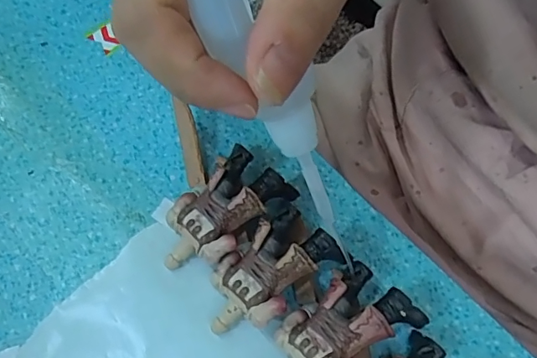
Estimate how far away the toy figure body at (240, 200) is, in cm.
21.0
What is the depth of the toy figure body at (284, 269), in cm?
19.8
